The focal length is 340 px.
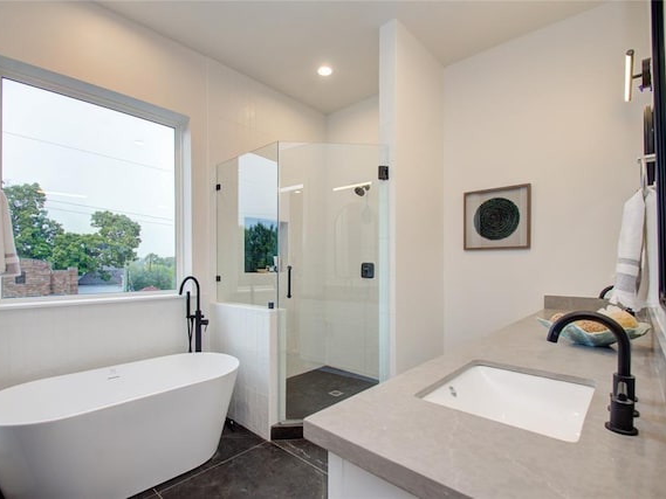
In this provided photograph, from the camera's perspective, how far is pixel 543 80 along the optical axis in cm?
269

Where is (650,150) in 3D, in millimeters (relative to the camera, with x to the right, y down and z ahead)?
(1428, -449, 1582)

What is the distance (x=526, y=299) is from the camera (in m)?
2.74

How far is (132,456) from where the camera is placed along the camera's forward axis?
1738 millimetres

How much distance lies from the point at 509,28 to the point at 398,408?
303cm

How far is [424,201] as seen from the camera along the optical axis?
9.45ft

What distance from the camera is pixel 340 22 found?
254 cm

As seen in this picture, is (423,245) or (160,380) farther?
(423,245)

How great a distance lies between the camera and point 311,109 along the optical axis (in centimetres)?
397

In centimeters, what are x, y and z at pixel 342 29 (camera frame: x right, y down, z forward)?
(7, -170, 262)

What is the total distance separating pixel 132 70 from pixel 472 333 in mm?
3439

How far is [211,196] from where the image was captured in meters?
2.93

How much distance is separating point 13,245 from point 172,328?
1.17 meters

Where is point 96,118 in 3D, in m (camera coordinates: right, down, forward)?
(-1.75, -0.97, 2.46)

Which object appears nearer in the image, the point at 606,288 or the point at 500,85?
the point at 606,288

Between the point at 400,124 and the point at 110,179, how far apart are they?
7.34 feet

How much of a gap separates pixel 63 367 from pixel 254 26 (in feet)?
9.01

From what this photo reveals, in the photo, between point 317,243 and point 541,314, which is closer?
point 541,314

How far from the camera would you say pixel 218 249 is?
2977 millimetres

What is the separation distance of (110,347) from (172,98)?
1.95 m

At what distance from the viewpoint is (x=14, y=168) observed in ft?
6.81
